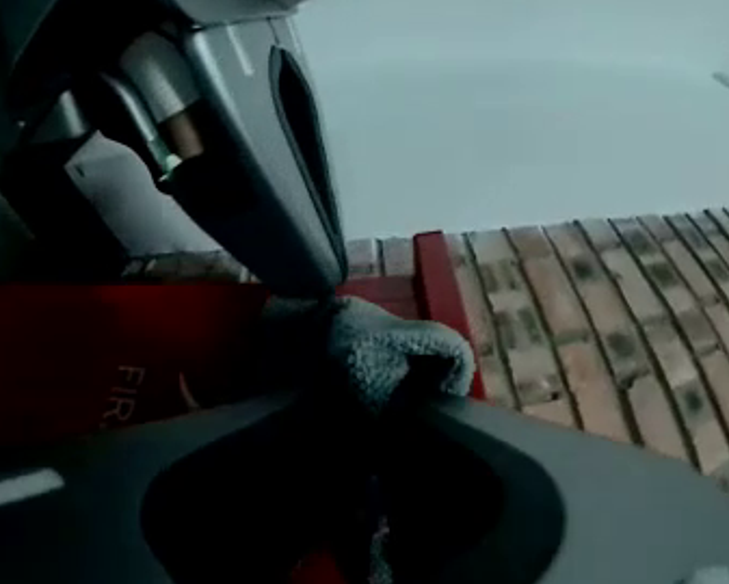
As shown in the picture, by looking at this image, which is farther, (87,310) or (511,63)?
(511,63)

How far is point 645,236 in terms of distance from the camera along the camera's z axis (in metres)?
0.407

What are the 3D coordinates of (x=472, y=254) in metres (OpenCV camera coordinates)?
(0.144, -0.048, 0.424)

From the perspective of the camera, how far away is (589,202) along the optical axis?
0.418 metres

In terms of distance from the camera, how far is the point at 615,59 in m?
0.349

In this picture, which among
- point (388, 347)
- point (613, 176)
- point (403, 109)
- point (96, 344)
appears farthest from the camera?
point (613, 176)

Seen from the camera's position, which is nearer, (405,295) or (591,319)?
(405,295)

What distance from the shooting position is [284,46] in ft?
0.301

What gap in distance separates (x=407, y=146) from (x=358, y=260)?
0.530ft

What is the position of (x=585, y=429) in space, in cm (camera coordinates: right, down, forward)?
(21.5, 14.5, 29.1)

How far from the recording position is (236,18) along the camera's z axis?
58 millimetres

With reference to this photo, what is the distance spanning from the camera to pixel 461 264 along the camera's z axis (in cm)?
41.6

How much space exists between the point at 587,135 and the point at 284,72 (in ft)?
1.417

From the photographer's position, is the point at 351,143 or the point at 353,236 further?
the point at 353,236

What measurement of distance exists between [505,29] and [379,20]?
180 mm

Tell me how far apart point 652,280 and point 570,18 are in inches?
15.33

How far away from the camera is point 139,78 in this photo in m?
0.056

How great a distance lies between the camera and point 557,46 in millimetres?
349

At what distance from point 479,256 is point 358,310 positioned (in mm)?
343

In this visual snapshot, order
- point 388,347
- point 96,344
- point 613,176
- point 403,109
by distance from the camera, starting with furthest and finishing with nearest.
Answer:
point 613,176, point 403,109, point 96,344, point 388,347

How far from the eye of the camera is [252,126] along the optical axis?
0.227 ft

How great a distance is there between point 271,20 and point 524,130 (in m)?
0.365

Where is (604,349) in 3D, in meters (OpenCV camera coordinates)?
(0.270, 0.075, 0.331)
